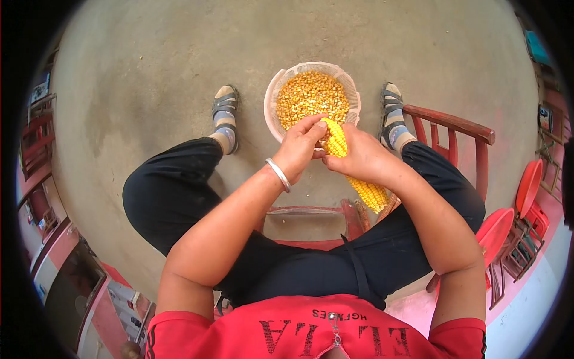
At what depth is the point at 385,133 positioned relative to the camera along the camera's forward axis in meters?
0.57

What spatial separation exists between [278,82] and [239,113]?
193 millimetres

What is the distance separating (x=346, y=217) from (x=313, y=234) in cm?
25.6

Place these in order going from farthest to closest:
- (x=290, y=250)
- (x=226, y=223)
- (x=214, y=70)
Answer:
(x=214, y=70) → (x=290, y=250) → (x=226, y=223)

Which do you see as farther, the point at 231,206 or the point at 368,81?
the point at 368,81

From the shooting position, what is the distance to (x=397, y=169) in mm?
221

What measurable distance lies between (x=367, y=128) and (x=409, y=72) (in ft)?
0.97

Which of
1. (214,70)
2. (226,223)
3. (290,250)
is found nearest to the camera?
(226,223)

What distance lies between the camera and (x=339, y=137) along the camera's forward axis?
0.960 feet

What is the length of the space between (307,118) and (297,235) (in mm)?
627

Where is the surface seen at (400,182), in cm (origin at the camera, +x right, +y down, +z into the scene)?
(13.9, -0.2, 21.9)

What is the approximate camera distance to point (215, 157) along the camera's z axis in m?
0.42

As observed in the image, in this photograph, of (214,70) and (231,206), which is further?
(214,70)

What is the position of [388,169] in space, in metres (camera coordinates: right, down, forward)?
(0.123, -0.020, 0.226)

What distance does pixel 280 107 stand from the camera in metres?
0.55

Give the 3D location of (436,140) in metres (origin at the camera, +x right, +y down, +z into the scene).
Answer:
(0.452, -0.142, 0.458)

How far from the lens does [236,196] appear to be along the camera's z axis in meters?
0.24

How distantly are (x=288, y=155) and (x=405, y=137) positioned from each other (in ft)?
1.38

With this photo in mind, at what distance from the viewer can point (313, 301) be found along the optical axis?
0.681 feet

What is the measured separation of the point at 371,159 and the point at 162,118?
30.43 inches

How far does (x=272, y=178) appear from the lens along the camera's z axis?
0.827 feet

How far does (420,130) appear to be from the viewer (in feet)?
1.83
